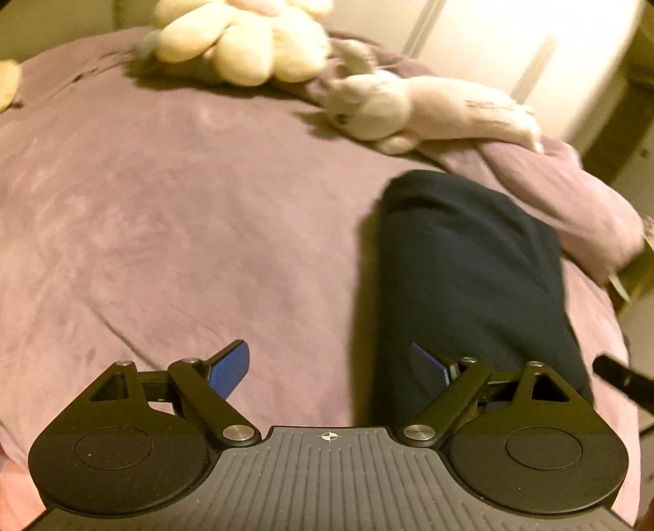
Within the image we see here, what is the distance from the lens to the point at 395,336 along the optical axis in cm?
23.8

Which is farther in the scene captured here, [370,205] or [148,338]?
[370,205]

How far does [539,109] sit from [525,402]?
2.328 meters

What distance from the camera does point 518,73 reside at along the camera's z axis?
144.9 cm

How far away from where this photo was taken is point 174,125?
45.1cm

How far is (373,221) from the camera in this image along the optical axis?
17.57 inches

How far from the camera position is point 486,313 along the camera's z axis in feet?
0.762

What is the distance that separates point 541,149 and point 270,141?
0.727 meters

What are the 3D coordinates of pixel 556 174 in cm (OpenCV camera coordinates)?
(57.1, -23.0, 58.1)

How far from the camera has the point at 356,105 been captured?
540 mm

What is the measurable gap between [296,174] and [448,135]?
380mm

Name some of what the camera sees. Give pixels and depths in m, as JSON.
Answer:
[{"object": "garment", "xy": [471, 278], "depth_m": 0.256}]

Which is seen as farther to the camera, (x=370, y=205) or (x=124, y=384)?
(x=370, y=205)

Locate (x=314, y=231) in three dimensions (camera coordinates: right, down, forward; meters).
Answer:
(-0.016, -0.044, 0.392)

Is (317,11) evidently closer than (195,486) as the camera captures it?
No

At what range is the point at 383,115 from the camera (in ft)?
1.814

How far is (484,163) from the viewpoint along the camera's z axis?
62.7cm

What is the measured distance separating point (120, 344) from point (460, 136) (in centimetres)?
72.0
